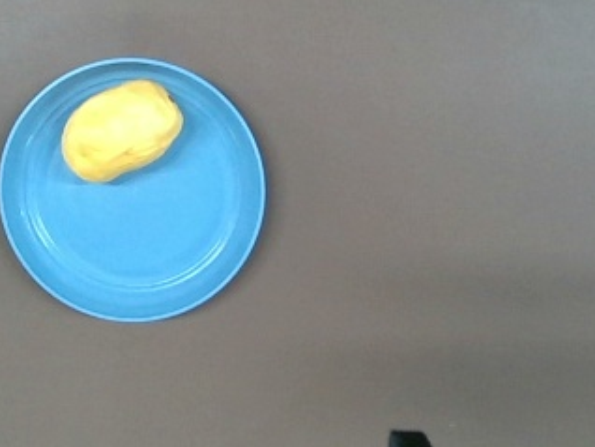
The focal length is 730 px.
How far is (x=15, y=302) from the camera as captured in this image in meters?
0.556

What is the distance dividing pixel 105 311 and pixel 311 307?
0.527ft

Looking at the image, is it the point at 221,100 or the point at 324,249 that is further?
the point at 324,249

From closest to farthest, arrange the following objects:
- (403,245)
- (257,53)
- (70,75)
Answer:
(70,75) < (257,53) < (403,245)

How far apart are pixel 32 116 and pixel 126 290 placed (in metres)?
0.150

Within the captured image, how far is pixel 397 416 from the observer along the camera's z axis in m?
0.601

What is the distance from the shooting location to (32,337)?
562mm

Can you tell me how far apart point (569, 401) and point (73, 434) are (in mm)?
400

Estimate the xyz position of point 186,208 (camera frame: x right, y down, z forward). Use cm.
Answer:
(-8.6, -1.2, 55.3)

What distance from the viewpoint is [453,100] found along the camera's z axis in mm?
565

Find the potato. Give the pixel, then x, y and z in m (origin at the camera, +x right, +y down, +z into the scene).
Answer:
(120, 131), at (-0.124, -0.064, 0.498)

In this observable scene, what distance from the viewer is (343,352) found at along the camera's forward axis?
58.8 centimetres

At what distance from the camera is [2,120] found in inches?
20.98

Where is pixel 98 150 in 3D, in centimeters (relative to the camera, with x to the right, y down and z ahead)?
(-14.1, -5.1, 49.9)

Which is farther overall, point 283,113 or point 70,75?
point 283,113

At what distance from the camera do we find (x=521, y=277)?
59.3 cm

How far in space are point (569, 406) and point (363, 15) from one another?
354 mm

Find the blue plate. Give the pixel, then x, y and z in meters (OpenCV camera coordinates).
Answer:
(171, 249), at (-0.098, 0.020, 0.557)

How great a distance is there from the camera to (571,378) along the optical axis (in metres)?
0.610
